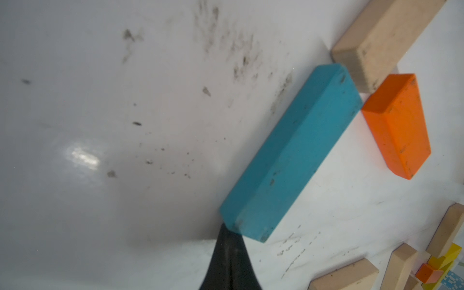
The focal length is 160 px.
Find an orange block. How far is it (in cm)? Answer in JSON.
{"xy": [392, 109], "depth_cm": 9.8}
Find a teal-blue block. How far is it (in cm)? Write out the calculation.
Location: (326, 105)
Endpoints: (237, 233), (348, 73)
Apparent size = √((348 - 237)² + (233 - 73)²) = 195 px
Physical size ≈ 8.7 cm
Distance = focal length × physical size / apparent size = 160 × 8.7 / 195 = 7.1 cm
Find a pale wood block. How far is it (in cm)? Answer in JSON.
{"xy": [403, 257], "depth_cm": 21.0}
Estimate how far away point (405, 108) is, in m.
0.10
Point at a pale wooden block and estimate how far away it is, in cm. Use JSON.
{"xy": [390, 23], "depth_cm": 7.5}
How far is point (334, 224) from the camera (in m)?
0.14
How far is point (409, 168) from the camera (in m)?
0.13
